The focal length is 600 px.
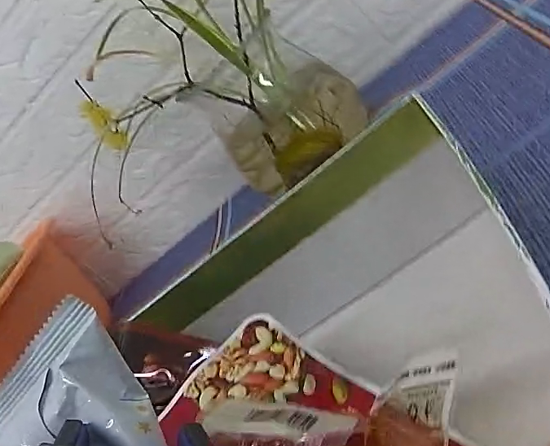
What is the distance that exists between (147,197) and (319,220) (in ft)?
1.181

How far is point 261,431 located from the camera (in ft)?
0.646

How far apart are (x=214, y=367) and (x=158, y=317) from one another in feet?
0.228

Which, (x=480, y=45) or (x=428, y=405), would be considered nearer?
(x=428, y=405)

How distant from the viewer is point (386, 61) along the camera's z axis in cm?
53.9

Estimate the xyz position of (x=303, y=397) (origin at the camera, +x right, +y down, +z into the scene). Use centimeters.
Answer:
(1.3, 6.7, 23.0)

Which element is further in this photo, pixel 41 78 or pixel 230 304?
pixel 41 78

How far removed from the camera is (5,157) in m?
0.596

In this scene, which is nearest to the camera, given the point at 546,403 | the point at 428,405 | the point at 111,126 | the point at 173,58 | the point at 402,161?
the point at 428,405

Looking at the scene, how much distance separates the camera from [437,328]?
0.254 metres

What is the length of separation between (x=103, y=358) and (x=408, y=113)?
0.176 m

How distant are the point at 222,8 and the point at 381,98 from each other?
0.153 m

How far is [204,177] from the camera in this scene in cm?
60.2

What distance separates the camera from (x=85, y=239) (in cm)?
64.4

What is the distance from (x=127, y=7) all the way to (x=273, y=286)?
1.106 feet

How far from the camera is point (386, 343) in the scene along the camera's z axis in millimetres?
272

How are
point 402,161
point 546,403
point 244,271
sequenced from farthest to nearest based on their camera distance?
point 244,271 > point 402,161 > point 546,403

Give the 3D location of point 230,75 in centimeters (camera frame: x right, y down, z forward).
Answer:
(-3.0, -10.7, 43.3)

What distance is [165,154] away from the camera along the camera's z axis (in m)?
0.591

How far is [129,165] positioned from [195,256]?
4.66 inches

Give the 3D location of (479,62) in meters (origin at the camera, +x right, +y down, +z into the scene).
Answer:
(0.150, -0.115, 0.410)

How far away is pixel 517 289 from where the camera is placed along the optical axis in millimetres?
235

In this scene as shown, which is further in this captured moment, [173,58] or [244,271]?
[173,58]
